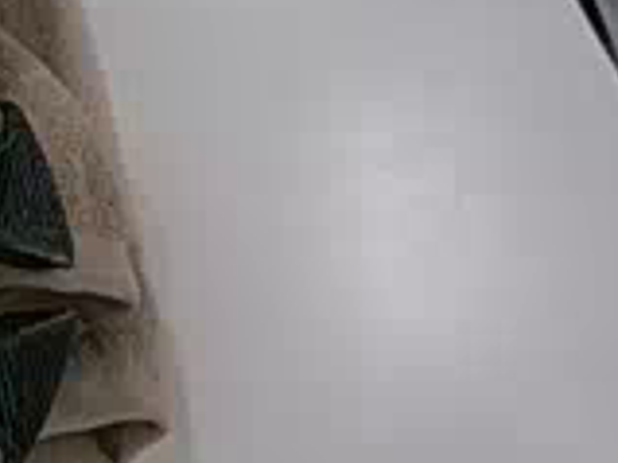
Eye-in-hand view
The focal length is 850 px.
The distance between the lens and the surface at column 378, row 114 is 375 mm.
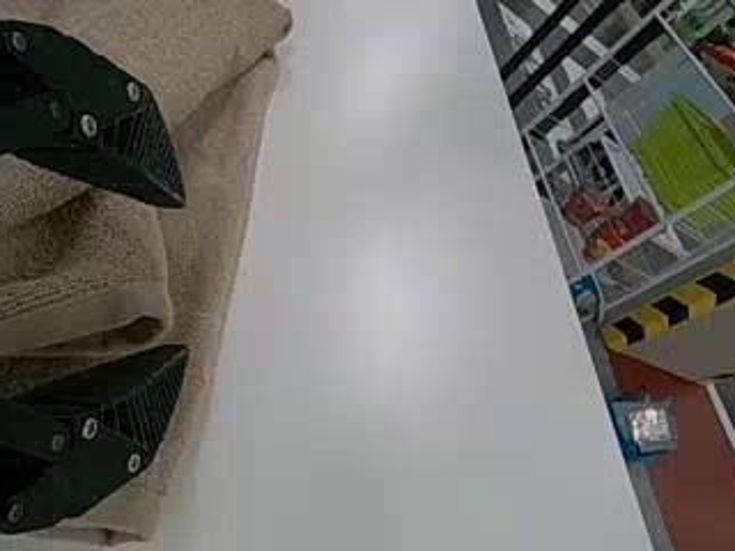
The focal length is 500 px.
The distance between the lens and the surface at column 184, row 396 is 222 mm.
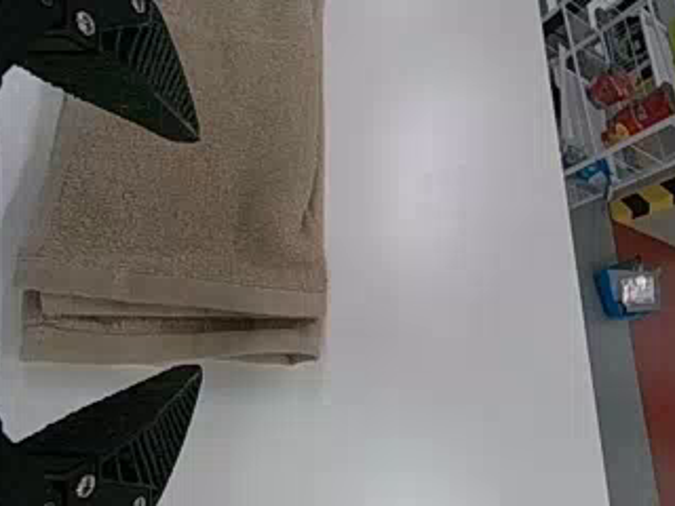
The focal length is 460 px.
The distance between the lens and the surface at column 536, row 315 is 433 mm.
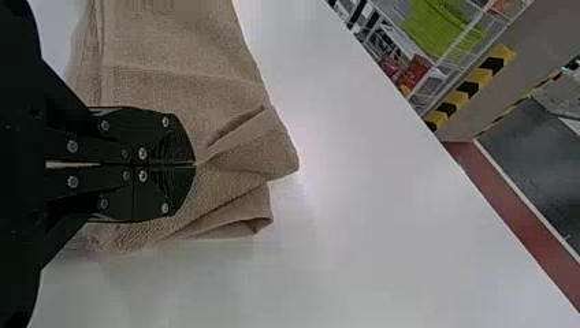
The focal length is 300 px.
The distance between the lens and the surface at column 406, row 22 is 1577 mm.
